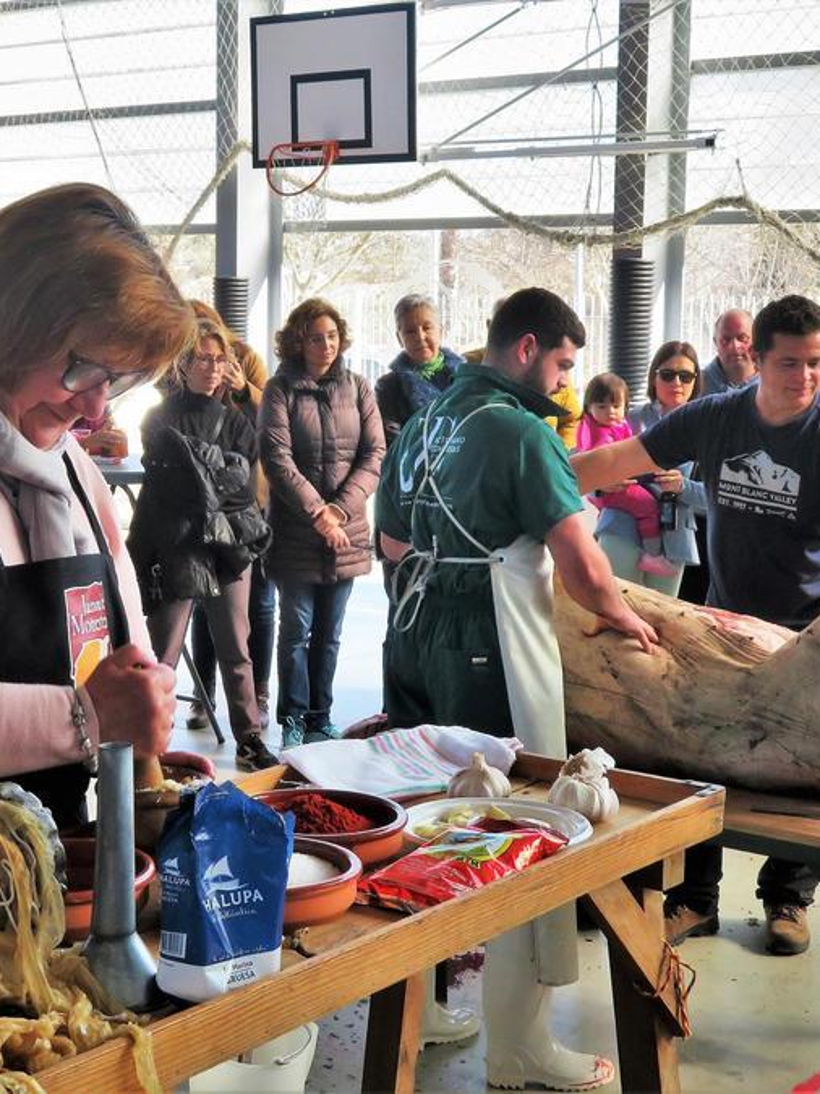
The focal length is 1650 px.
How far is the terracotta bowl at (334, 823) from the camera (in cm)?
210.7
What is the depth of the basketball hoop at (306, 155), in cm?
791.0
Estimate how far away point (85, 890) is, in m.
1.69
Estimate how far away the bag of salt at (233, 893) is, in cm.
155.4
